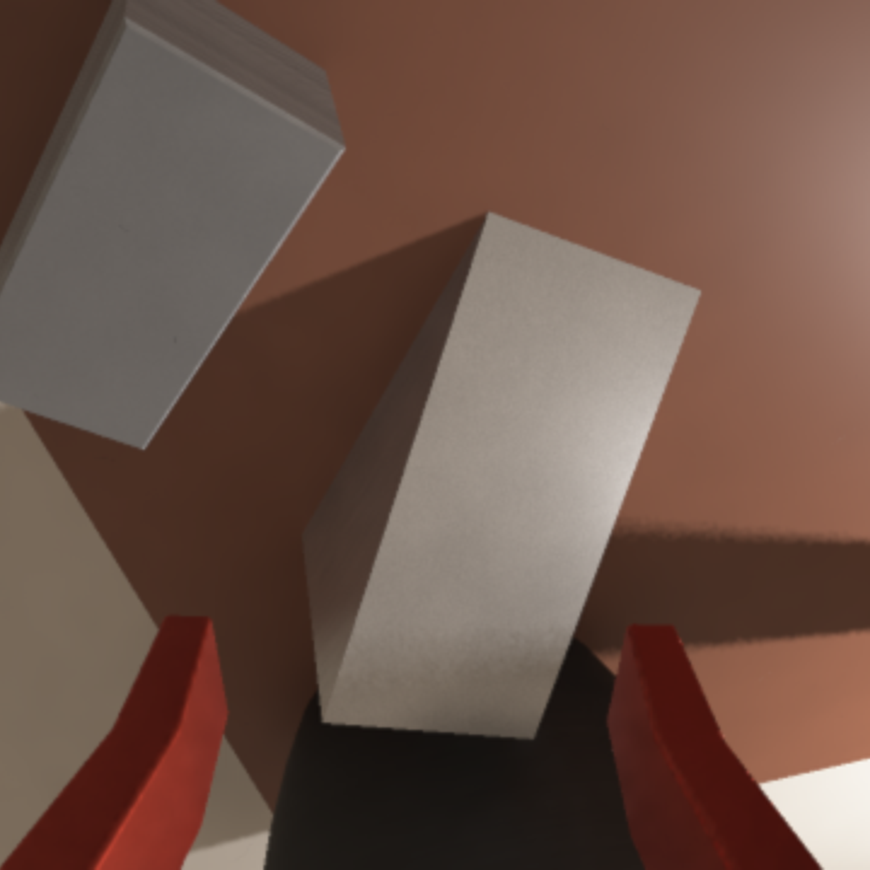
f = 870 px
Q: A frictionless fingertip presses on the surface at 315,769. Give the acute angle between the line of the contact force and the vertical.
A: Around 74 degrees
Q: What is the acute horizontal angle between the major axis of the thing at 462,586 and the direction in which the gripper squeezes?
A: Around 64 degrees
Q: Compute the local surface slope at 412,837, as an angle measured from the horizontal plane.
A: Around 81 degrees
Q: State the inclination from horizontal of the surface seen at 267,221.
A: Around 0 degrees
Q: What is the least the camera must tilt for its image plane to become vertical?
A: Around 44 degrees
